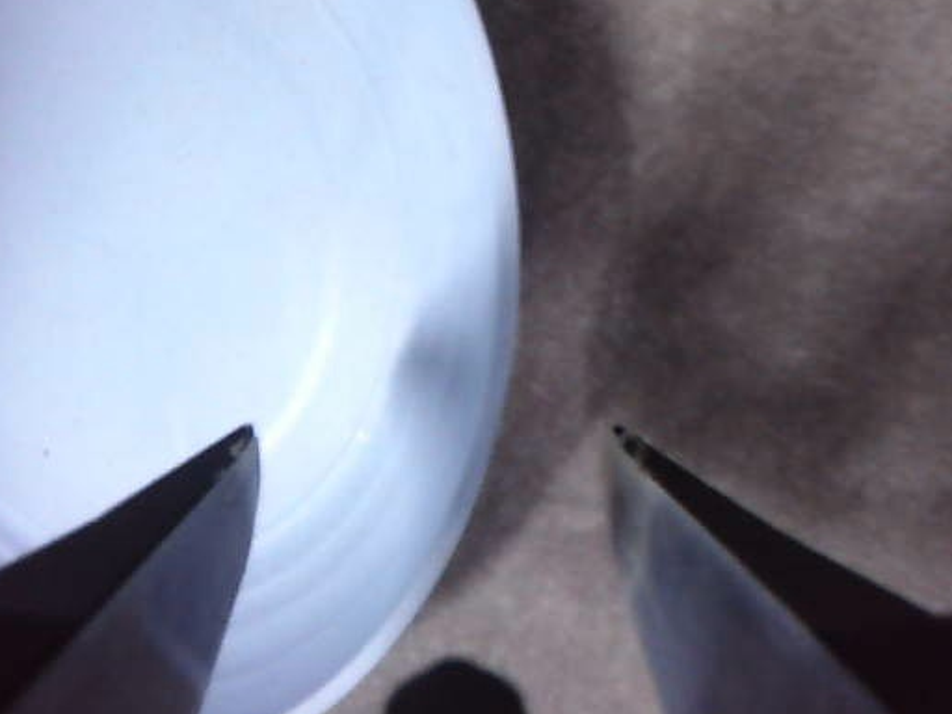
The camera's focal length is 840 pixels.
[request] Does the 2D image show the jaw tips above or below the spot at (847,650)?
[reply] Above.
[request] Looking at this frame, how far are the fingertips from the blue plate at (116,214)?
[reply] Around 91 millimeters.
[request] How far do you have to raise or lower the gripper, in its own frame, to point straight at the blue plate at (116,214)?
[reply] Up 22 millimeters.
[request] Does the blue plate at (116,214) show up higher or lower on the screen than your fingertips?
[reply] Higher.
